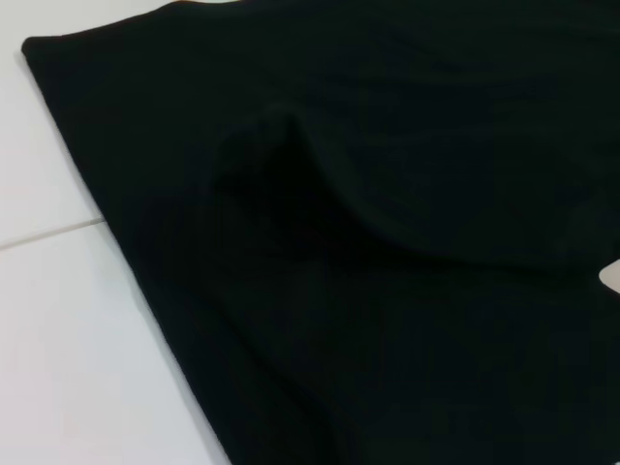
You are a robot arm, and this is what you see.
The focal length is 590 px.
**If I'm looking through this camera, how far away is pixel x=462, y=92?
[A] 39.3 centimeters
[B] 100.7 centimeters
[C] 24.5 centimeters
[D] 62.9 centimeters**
[A]

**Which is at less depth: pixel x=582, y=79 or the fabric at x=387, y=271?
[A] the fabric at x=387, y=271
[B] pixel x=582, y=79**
[A]

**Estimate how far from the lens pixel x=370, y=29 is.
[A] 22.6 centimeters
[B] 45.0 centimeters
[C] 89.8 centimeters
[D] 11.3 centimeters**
[B]

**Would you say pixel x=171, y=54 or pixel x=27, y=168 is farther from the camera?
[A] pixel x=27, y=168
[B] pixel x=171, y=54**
[B]

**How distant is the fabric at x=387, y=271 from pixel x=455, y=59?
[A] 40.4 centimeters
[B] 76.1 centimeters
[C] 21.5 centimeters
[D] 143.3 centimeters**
[C]

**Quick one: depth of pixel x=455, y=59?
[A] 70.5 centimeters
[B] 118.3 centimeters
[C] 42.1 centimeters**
[C]

